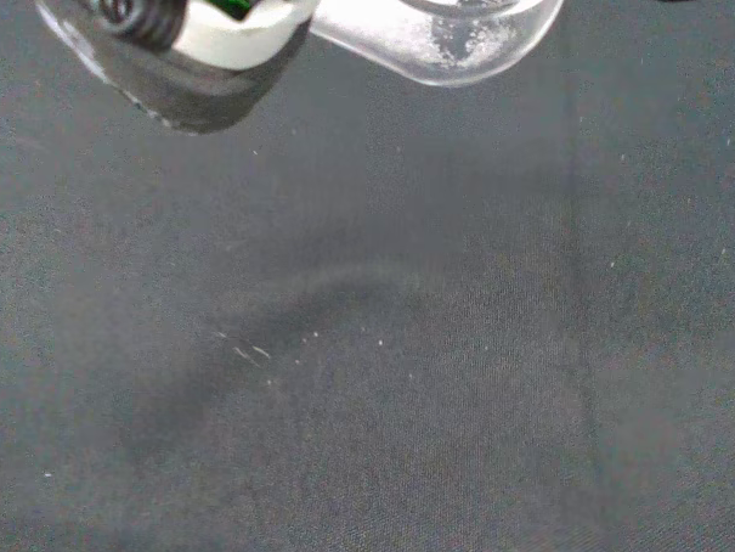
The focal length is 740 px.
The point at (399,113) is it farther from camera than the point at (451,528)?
yes
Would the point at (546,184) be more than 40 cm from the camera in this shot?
no
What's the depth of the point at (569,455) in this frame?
20.2 cm
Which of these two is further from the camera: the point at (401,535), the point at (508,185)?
the point at (508,185)
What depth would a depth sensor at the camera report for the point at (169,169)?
28.7 cm
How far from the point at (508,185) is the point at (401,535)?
14.0 cm
